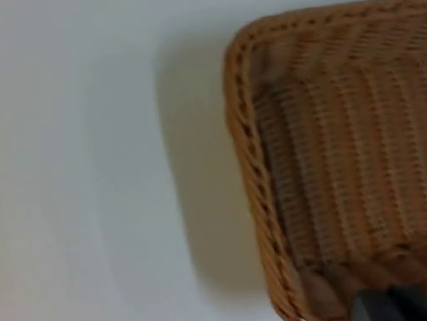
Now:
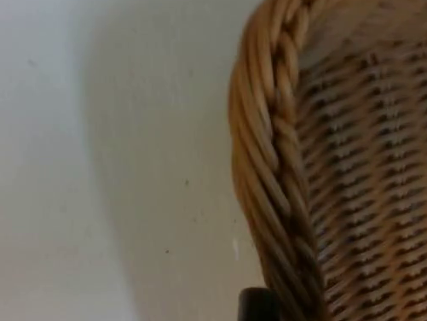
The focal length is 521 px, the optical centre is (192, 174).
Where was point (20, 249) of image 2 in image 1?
[132, 163]
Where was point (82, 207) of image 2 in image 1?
[162, 146]
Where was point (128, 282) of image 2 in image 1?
[182, 185]
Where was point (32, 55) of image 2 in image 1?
[145, 73]
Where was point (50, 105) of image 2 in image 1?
[151, 96]
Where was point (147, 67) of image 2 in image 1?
[197, 81]
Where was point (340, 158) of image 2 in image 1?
[291, 129]
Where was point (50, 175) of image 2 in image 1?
[149, 129]
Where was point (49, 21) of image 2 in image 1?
[153, 59]
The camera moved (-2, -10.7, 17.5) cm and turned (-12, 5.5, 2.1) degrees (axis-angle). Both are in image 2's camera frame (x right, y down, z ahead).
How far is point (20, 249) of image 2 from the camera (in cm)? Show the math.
Same point in image 1: (132, 163)
Lens distortion: small
With the camera's turn undone = (132, 163) rotated by (12, -5.5, -2.1) degrees = (76, 54)
Disparity in y = 54 − 249 = -195 px
Pixels from centre = 54 − 174 = -120 px
Depth = (focal length × move down − pixels from centre × move ahead) / disparity = (521 × (-10.7) − (-120) × 17.5) / (-195) = (-5574.7 − (-2100)) / (-195) = -3474.7 / (-195) = 17.8 cm
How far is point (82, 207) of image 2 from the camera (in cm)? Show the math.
Same point in image 1: (162, 146)
Lens distortion: small
With the camera's turn undone = (162, 146) rotated by (12, -5.5, -2.1) degrees = (106, 35)
Disparity in y = 35 − 207 = -172 px
Pixels from centre = 35 − 174 = -139 px
Depth = (focal length × move down − pixels from centre × move ahead) / disparity = (521 × (-10.7) − (-139) × 17.5) / (-172) = (-5574.7 − (-2432.5)) / (-172) = -3142.2 / (-172) = 18.3 cm
